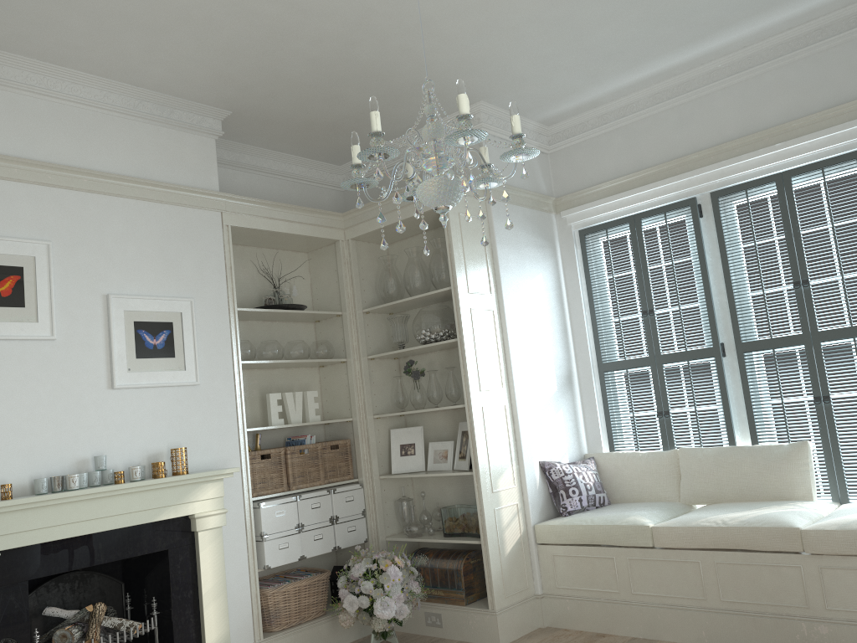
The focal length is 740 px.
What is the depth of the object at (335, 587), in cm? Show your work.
Endpoints: (337, 565), (333, 604)
Physical size ≈ 26.0 cm
Apparent size = √((337 - 333)² + (604 - 565)²) = 39 px
Distance = focal length × physical size / apparent size = 740 × 26.0 / 39 = 493.3 cm
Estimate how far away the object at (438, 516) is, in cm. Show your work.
Endpoints: (436, 504), (438, 530)
Physical size ≈ 17.5 cm
Apparent size = √((438 - 436)² + (530 - 504)²) = 26 px
Distance = focal length × physical size / apparent size = 740 × 17.5 / 26 = 498.1 cm
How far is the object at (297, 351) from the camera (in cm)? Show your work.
Endpoints: (284, 349), (310, 349)
Physical size ≈ 17.3 cm
Apparent size = 310 - 284 = 26 px
Distance = focal length × physical size / apparent size = 740 × 17.3 / 26 = 492.4 cm
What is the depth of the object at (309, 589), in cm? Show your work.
Endpoints: (311, 568), (311, 617)
Physical size ≈ 31.0 cm
Apparent size = 617 - 568 = 49 px
Distance = focal length × physical size / apparent size = 740 × 31.0 / 49 = 468.2 cm
